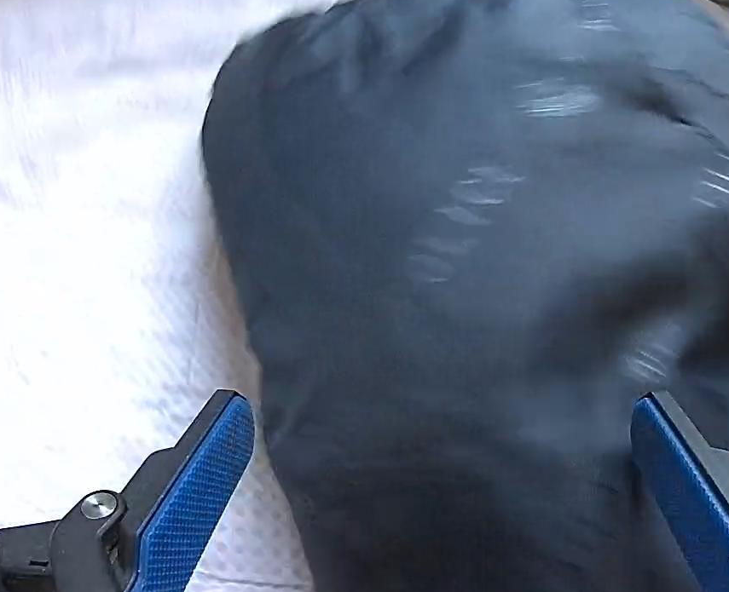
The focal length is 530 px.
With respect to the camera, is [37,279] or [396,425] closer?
[396,425]

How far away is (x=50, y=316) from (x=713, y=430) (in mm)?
233

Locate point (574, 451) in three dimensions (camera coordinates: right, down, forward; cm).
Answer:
(4.6, 3.6, 10.8)

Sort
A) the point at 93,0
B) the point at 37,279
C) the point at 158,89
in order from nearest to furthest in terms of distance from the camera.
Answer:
the point at 37,279 → the point at 158,89 → the point at 93,0

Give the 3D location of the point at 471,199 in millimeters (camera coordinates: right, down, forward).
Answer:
(30, -27, 143)

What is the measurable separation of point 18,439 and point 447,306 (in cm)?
16.2

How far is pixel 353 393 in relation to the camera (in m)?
0.129

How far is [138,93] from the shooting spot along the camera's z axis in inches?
10.77

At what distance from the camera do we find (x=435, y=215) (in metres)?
0.142

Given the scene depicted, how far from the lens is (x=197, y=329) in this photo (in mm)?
196

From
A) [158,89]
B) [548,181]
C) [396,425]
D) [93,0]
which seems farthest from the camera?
[93,0]

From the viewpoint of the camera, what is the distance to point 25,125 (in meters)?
0.245

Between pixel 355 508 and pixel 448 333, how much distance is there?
0.161 ft

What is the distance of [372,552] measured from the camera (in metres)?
0.115

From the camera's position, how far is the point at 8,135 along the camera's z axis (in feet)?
0.782

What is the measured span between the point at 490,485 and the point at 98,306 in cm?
16.5

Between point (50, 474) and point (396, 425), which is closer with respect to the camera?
point (396, 425)

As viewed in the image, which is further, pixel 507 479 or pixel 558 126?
pixel 558 126

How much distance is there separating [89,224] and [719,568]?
9.86 inches

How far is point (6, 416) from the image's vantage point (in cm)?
16.2

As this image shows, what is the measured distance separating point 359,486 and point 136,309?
0.124 metres

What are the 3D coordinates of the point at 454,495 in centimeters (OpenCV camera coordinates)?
(1.9, 4.5, 11.0)

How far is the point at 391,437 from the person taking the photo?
12.1 cm
